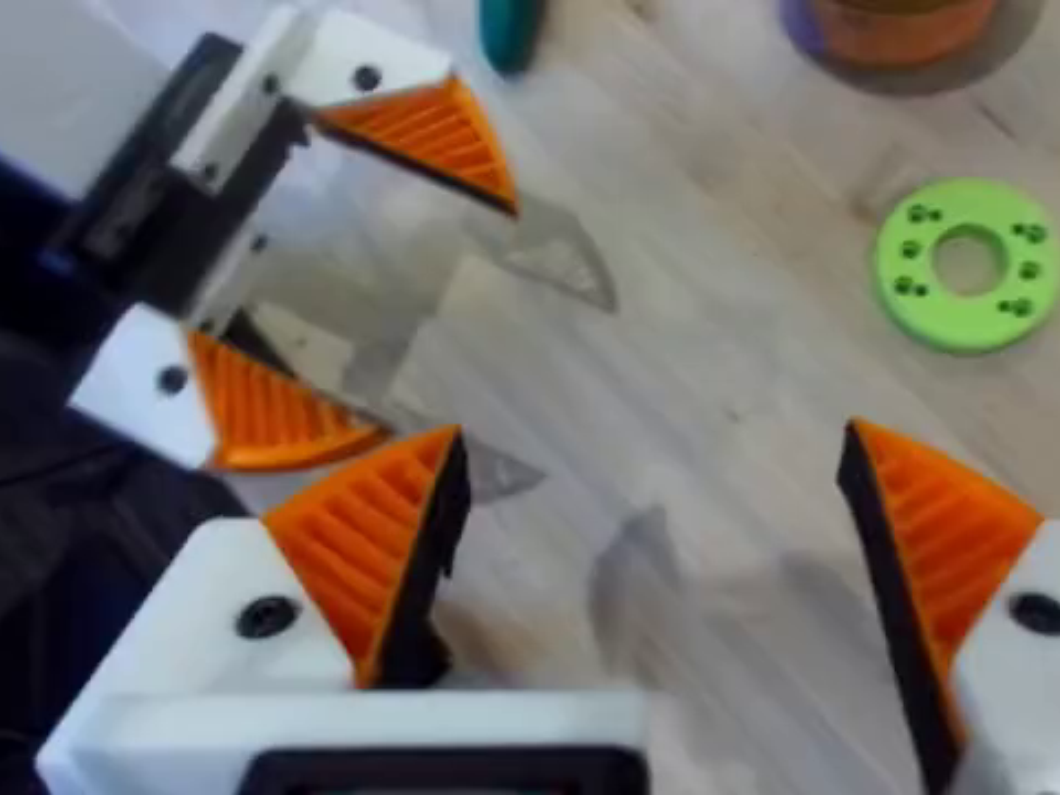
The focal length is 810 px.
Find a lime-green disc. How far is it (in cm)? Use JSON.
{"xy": [966, 323], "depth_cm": 39.5}
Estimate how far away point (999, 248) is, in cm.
40.2
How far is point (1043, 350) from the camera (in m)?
0.405
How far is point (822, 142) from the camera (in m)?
0.436
